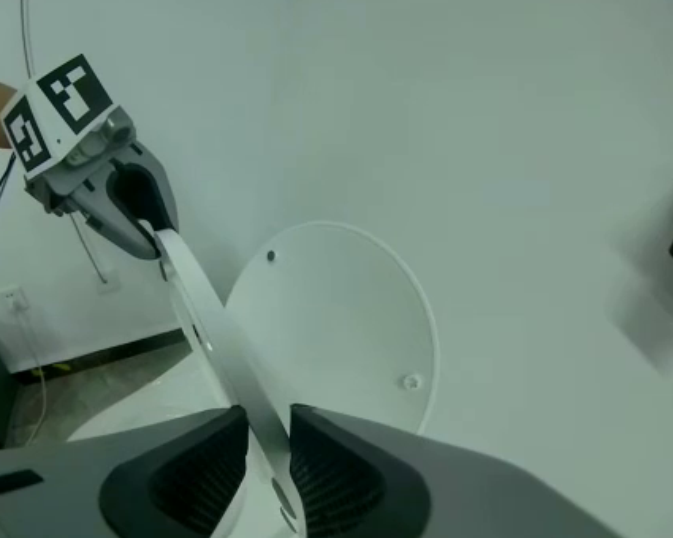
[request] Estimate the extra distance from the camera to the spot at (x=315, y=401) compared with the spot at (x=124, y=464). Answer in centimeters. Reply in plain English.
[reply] 26.3 cm behind.
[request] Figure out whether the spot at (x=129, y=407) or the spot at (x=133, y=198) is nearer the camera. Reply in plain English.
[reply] Should be the spot at (x=133, y=198).
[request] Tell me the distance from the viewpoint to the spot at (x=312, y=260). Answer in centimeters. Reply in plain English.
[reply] 30.8 cm, roughly.
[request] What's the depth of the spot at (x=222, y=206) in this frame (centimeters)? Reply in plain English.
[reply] That's 79.4 cm.
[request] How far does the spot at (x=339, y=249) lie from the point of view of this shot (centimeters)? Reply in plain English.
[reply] 28.5 cm or so.
